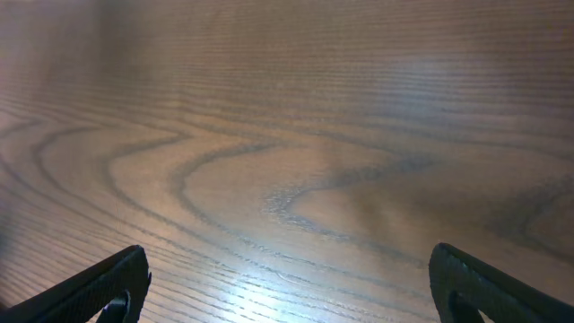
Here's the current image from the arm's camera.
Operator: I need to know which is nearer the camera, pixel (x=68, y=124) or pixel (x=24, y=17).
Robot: pixel (x=68, y=124)
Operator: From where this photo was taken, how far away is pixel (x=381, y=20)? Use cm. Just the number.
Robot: 22.2
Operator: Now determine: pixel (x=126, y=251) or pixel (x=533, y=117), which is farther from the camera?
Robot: pixel (x=533, y=117)
